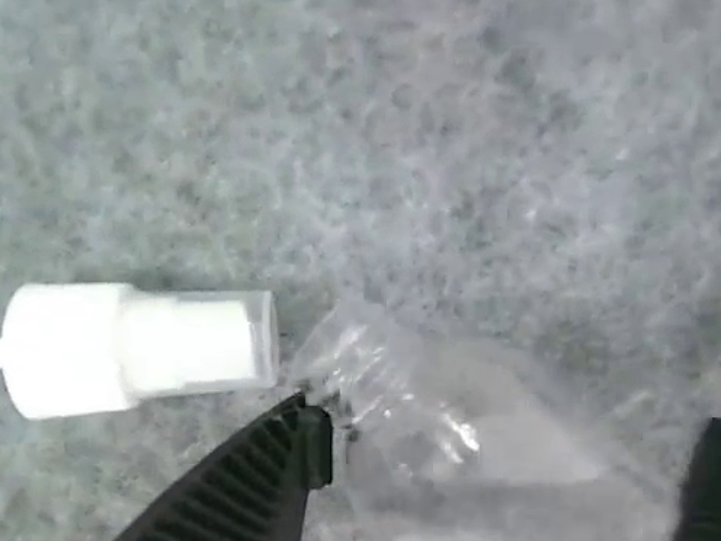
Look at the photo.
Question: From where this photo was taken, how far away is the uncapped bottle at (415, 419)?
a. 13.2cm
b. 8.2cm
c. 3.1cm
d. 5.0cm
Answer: a.

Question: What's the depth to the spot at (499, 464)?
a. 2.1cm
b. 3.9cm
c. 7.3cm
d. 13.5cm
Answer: d.

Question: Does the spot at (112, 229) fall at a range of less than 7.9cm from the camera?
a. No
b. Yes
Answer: a.

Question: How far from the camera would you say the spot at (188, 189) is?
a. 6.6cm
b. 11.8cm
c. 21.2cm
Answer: b.

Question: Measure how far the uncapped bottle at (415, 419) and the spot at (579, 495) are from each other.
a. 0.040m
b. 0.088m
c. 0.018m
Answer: a.

